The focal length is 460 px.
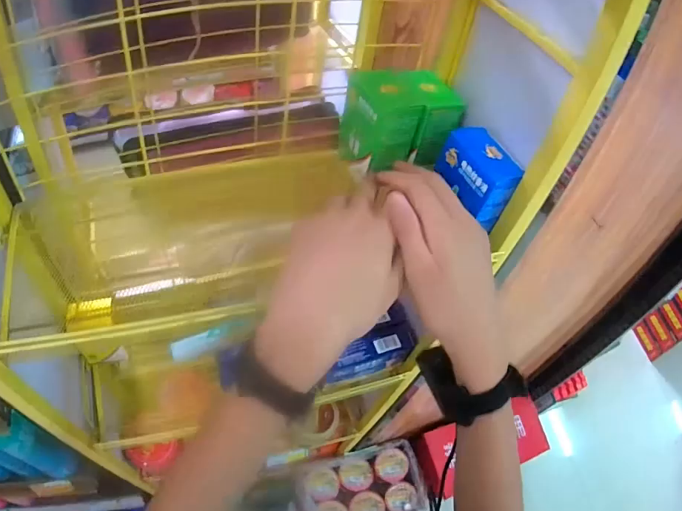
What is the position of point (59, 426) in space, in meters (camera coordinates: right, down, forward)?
(-0.315, 0.199, 0.418)

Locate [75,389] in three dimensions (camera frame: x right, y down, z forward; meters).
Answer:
(-0.368, 0.192, 0.538)

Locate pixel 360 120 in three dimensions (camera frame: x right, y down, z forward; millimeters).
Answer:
(21, -128, 421)

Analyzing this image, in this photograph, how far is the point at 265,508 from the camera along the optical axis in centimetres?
119.1

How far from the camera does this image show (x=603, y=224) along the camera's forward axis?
1.656 ft

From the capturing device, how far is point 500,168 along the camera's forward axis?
36.6 centimetres

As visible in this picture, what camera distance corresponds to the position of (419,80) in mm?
424

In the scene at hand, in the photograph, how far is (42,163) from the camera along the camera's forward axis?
1.678 ft

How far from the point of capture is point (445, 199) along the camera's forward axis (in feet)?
1.14

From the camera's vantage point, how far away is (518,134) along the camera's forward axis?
0.37 meters

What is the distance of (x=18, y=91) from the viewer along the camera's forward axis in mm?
419

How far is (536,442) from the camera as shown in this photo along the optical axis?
118.4cm
